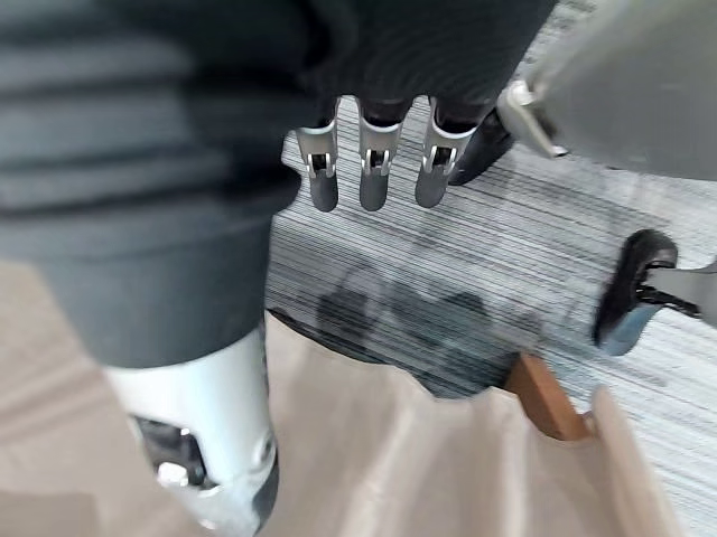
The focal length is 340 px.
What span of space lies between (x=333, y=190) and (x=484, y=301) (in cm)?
47.7

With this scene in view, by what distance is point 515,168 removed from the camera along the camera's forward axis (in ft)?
1.766

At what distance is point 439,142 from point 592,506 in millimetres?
307

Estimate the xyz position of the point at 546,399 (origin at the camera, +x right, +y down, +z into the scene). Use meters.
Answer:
(0.254, 0.153, 0.438)

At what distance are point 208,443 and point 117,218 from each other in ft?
0.143

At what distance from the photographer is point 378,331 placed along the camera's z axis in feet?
2.032

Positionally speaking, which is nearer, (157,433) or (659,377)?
(157,433)

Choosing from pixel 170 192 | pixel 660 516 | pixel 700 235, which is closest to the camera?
pixel 170 192

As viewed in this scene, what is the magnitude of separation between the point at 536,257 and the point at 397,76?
1.863 ft

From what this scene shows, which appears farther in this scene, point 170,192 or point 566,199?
point 566,199

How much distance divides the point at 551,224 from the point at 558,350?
0.211 metres

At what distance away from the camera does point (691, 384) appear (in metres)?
0.543

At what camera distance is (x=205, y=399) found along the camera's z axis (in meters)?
0.061

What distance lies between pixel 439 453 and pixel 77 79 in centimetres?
29.7

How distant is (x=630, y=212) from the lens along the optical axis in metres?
0.516

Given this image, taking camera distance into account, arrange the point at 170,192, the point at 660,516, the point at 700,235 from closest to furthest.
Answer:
the point at 170,192
the point at 660,516
the point at 700,235

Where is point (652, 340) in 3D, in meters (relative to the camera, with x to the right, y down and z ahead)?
(0.489, 0.095, 0.543)

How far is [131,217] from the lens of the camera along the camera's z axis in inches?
1.80

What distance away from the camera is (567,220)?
53.6 cm

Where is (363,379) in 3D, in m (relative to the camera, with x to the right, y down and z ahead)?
(0.014, 0.095, 0.328)

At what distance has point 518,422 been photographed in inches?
11.77

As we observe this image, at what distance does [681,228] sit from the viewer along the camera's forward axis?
0.506 meters

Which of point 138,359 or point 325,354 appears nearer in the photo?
point 138,359
